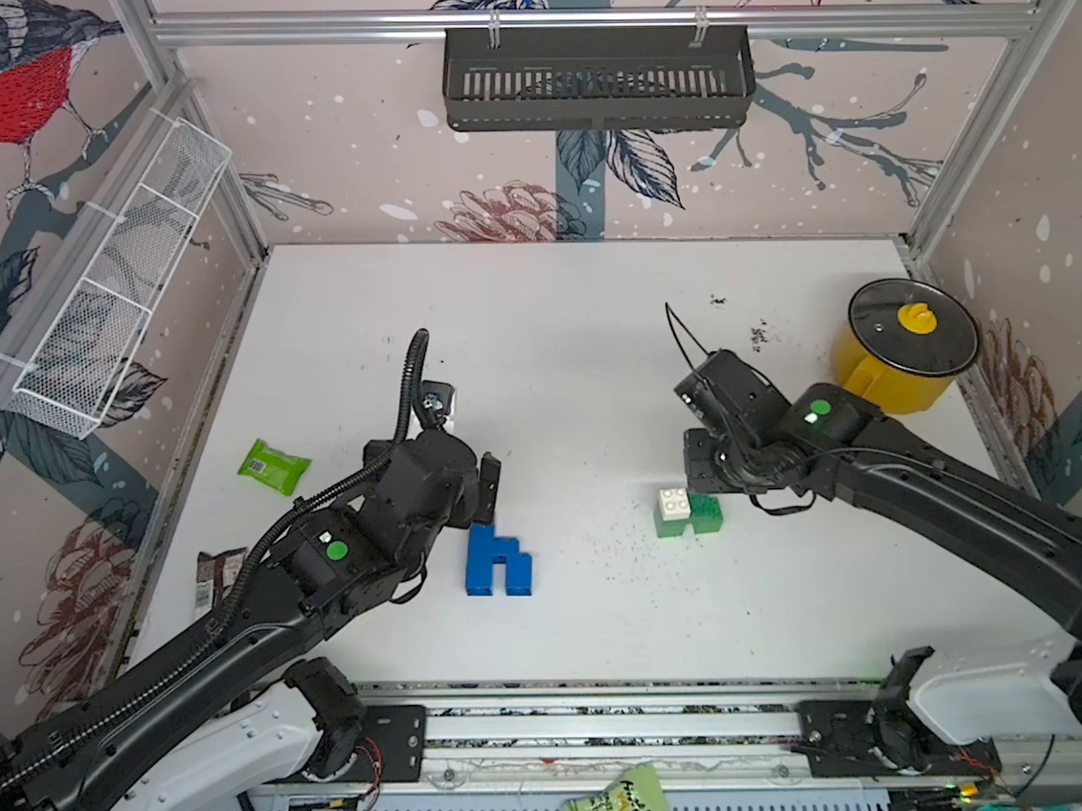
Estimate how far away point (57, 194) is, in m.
0.81
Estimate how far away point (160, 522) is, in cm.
97.1
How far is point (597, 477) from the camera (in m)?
0.95
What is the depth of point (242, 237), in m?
1.22
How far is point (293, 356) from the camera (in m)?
1.08
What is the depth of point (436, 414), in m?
0.66
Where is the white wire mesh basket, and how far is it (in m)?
(72, 382), 0.731 m
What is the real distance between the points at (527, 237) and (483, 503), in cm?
64.2
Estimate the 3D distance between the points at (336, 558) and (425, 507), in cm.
7.9
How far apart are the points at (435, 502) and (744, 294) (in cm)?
73.3
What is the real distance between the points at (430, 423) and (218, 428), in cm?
51.9
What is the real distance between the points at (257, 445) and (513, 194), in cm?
56.9
